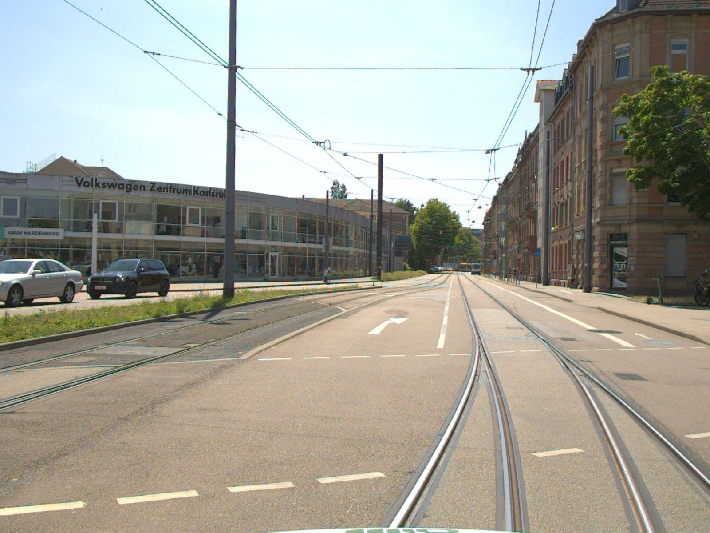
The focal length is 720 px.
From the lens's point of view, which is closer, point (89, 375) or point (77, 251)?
point (89, 375)

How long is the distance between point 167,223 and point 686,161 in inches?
1659

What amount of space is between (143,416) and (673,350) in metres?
12.1

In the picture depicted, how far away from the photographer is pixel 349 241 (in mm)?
79609

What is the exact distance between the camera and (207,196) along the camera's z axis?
57.4 m

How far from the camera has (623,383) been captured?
1007cm

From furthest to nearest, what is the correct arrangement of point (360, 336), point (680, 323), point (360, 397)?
point (680, 323), point (360, 336), point (360, 397)

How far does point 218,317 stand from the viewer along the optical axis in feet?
65.8

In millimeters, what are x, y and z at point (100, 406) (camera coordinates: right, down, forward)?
(-2619, 1372, 7400)

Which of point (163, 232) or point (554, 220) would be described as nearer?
point (163, 232)

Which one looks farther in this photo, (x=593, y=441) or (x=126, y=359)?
(x=126, y=359)

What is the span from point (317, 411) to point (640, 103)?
3043cm

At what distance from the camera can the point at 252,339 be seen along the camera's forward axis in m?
14.6

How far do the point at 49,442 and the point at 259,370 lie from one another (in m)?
4.44

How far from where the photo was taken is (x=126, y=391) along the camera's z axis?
8363 mm

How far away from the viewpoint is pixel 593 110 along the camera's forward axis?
147 feet

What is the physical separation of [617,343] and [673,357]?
239cm

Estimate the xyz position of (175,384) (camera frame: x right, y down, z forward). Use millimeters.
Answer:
(-2181, 1375, 8760)

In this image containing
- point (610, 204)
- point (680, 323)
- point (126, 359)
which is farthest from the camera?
point (610, 204)

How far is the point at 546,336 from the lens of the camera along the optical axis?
670 inches

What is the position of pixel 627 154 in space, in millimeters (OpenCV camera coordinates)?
(13634, -5327, 35623)

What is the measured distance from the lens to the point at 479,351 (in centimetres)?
1380

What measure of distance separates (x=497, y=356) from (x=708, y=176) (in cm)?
2568
